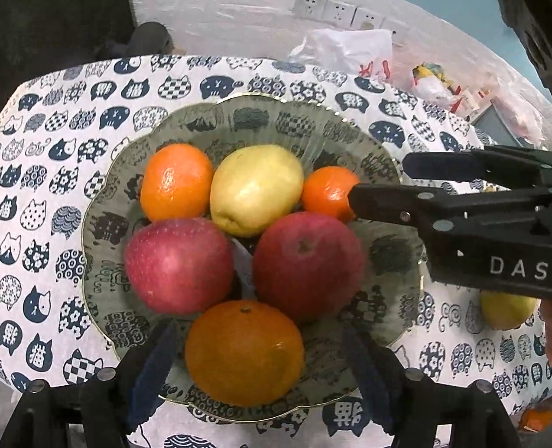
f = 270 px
camera depth of the yellow-green pear at pixel [256, 189] (cm): 17.0
lens-to-patterned green plate at pixel [386, 261] distance (cm): 20.3
which nearer point [118, 427] or the small orange at pixel [326, 193]: point [118, 427]
est. distance the patterned green plate at pixel [386, 261] to the cat-print cloth at pixel [43, 200] (cm): 34.7
range to point [375, 246] (cm): 21.0
the cat-print cloth at pixel [43, 200] camera range (cm): 20.8
point [195, 203] compared to point [181, 45], nearer: point [195, 203]
